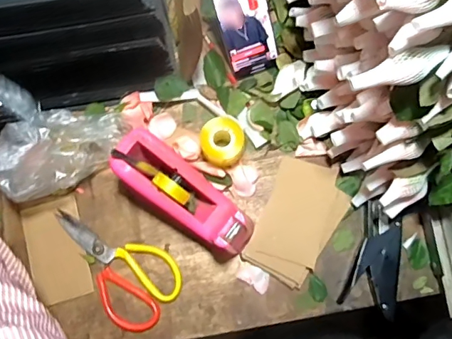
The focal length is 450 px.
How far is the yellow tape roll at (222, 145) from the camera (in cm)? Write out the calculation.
Edge pixels: (223, 115), (223, 169)
Real span ≈ 7.5 cm
Span in pixels = 169 − 115 = 54 px
Depth = focal length × real span / span in pixels = 450 × 7.5 / 54 = 62.5 cm
